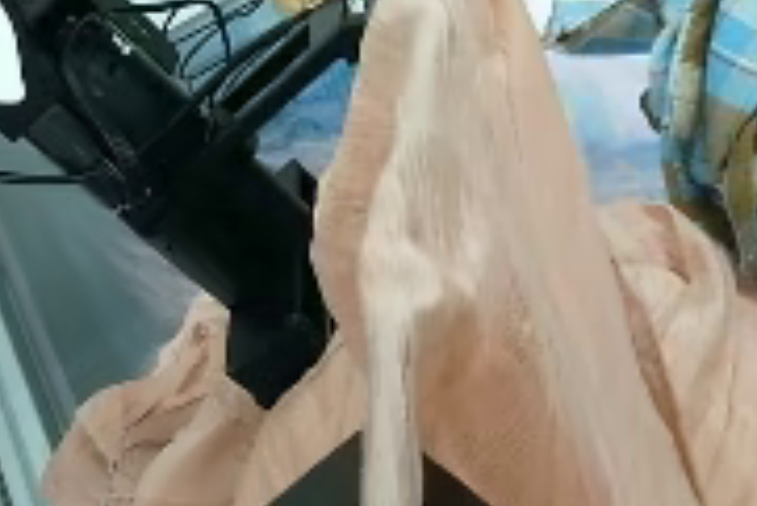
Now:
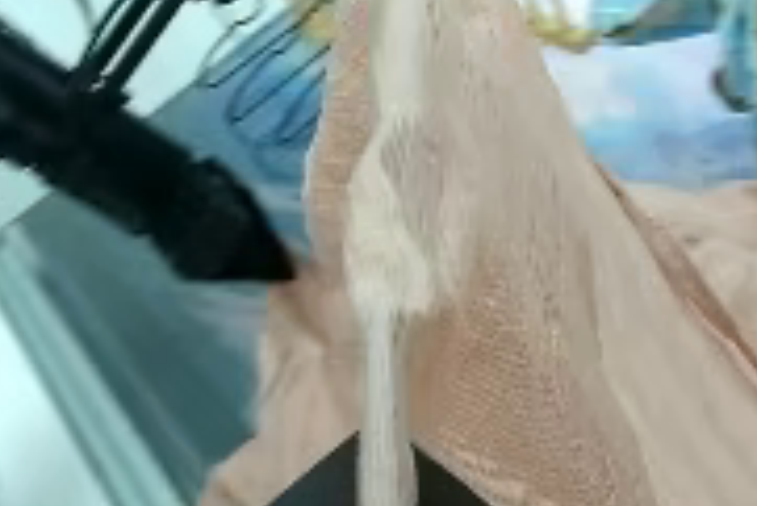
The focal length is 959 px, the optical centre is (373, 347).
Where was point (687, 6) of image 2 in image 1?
[635, 22]
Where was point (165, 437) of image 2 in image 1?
[52, 370]
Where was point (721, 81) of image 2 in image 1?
[645, 100]
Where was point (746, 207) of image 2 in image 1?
[641, 225]
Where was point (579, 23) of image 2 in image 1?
[534, 25]
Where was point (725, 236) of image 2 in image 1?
[615, 248]
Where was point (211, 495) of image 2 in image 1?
[74, 436]
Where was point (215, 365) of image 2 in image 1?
[116, 308]
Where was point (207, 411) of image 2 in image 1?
[97, 351]
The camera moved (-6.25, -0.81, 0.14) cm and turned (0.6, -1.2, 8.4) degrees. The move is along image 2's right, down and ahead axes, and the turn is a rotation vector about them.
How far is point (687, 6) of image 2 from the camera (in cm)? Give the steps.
Same point in image 1: (635, 22)
Lens distortion: small
Corrected for the turn = (635, 22) rotated by (-0.6, 1.2, -8.4) degrees = (606, -5)
Disparity in x = 606 − 687 = -81 px
Pixels from centre = 606 − 373 = 233 px
Depth = (focal length × move right − pixels from centre × move ahead) / disparity = (959 × (-6.25) − 233 × 0.14) / (-81) = (-5993.75 − 32.62) / (-81) = -6026.37 / (-81) = 74.4 cm
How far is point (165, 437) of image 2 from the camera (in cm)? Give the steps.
Same point in image 1: (52, 370)
Lens distortion: small
Corrected for the turn = (52, 370) rotated by (-0.6, 1.2, -8.4) degrees = (81, 425)
Disparity in x = 81 − 165 = -84 px
Pixels from centre = 81 − 373 = -292 px
Depth = (focal length × move right − pixels from centre × move ahead) / disparity = (959 × (-6.25) − (-292) × 0.14) / (-84) = (-5993.75 − (-40.88)) / (-84) = -5952.87 / (-84) = 70.9 cm
